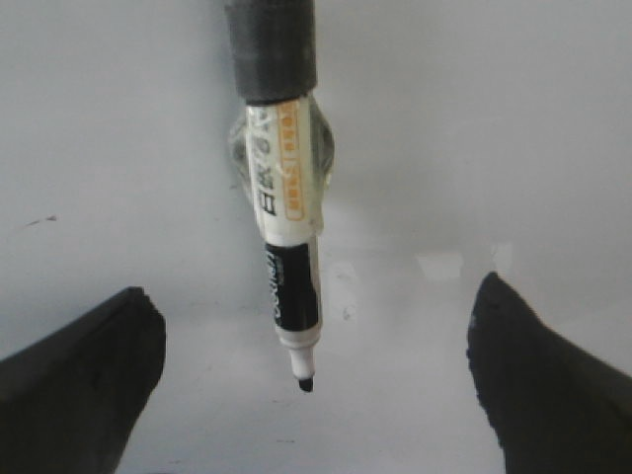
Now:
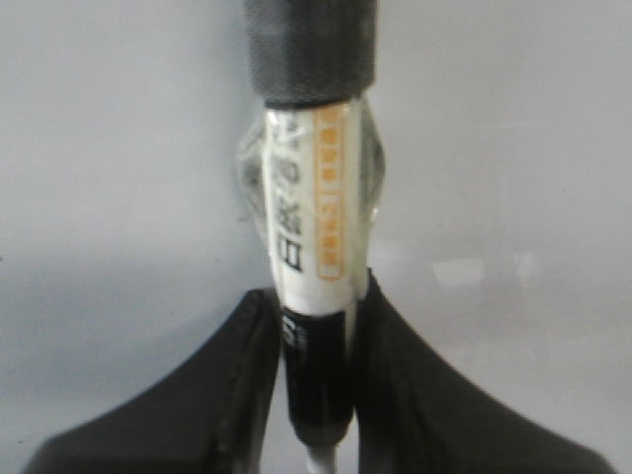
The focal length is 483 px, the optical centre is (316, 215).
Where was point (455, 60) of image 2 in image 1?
[391, 72]
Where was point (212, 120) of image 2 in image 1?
[216, 117]
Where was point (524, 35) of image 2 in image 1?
[439, 53]
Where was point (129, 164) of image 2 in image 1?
[155, 149]
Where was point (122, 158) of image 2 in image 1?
[150, 145]
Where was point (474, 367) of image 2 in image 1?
[422, 311]
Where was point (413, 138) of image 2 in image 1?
[363, 129]
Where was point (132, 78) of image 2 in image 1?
[158, 87]
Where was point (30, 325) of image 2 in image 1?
[77, 275]
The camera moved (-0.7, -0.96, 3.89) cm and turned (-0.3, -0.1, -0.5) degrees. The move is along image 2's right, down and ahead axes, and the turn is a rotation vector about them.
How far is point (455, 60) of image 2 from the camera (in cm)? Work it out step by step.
Same point in image 1: (391, 72)
Lens distortion: small
Corrected for the turn = (391, 72) rotated by (0.3, 0.1, 0.5) degrees = (393, 70)
Disparity in x = 393 − 455 = -62 px
Pixels from centre = 393 − 316 = 77 px
Depth = (focal length × move right − pixels from centre × move ahead) ÷ disparity = (483 × (-0.7) − 77 × 3.89) ÷ (-62) = (-338.1 − 299.53) ÷ (-62) = -637.63 ÷ (-62) = 10.3 cm
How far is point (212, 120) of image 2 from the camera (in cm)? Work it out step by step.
Same point in image 1: (216, 117)
Lens distortion: small
Corrected for the turn = (216, 117) rotated by (0.3, 0.1, 0.5) degrees = (218, 114)
Disparity in x = 218 − 212 = 6 px, too small to triangulate
Depth by eye ≈ 10.3 cm
